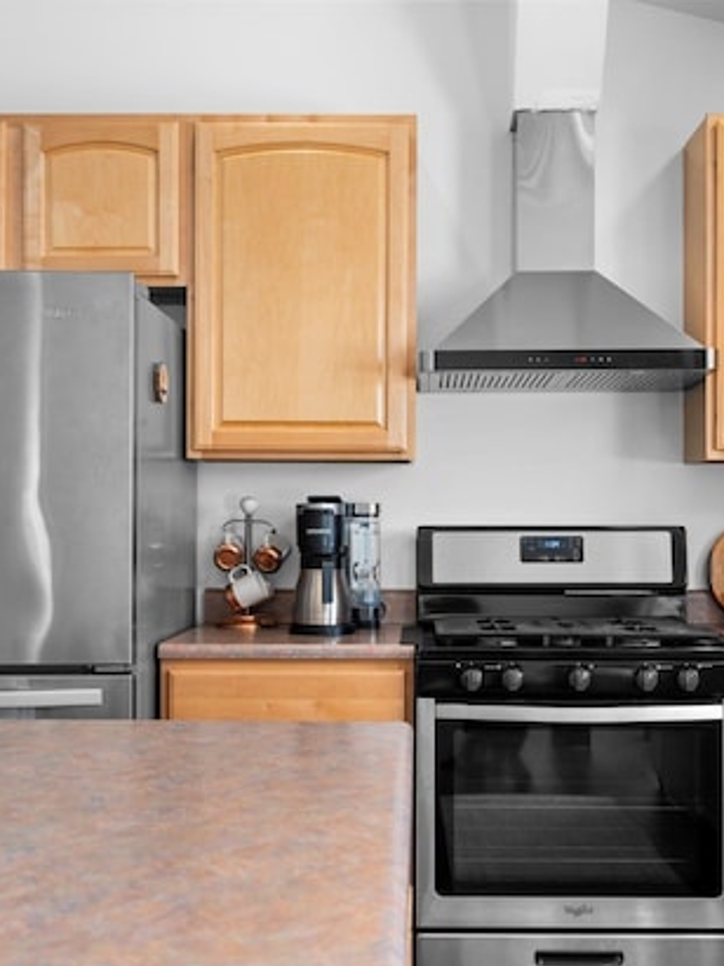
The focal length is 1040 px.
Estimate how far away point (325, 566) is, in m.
2.86
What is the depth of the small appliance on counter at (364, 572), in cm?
299.8
